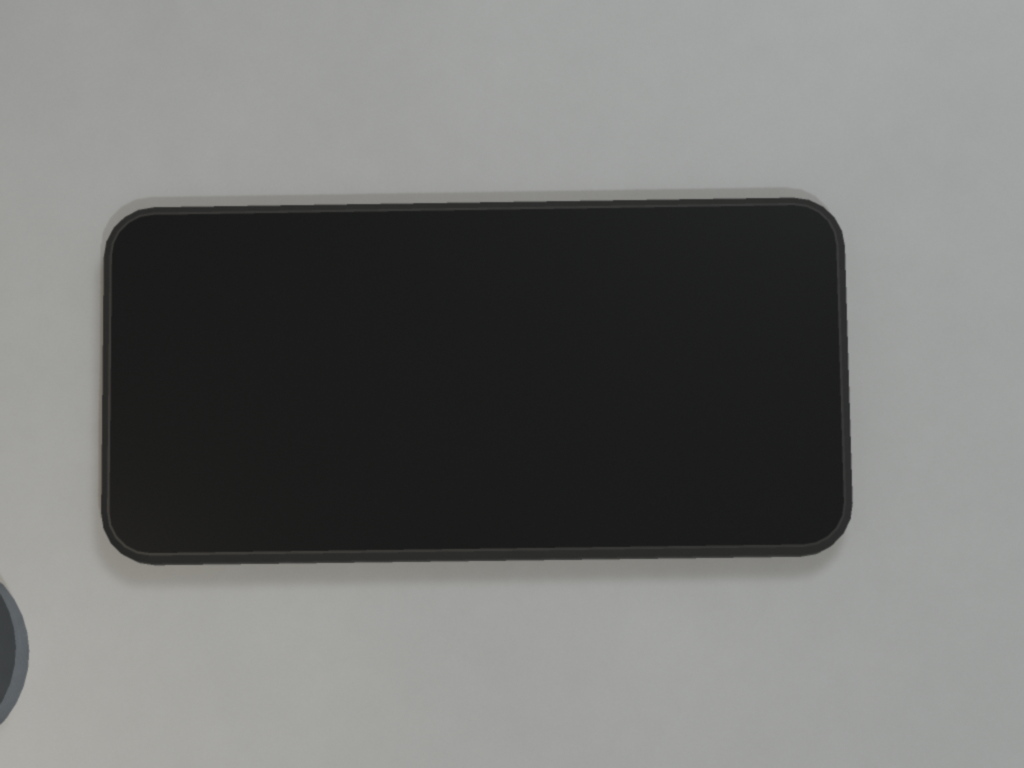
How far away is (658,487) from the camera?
57.3 cm

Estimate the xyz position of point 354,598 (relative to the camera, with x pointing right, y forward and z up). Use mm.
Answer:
(-33, 579, -45)

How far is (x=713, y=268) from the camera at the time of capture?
0.58m

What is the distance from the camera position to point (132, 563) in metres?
0.58

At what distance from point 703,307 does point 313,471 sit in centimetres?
8.8

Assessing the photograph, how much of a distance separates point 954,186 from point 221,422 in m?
0.16

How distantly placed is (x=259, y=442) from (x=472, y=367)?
4.7 centimetres

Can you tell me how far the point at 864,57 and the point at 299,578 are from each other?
0.16m

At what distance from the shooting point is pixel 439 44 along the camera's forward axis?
1.955 feet

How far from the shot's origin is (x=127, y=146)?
0.59 metres

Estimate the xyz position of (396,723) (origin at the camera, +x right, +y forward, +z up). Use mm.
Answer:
(-24, 575, -70)

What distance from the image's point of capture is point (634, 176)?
1.938 feet

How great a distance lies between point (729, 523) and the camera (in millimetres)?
571

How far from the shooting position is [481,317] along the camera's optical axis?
578mm

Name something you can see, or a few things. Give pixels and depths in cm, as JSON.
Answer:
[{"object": "phone", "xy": [475, 382], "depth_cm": 57.6}]
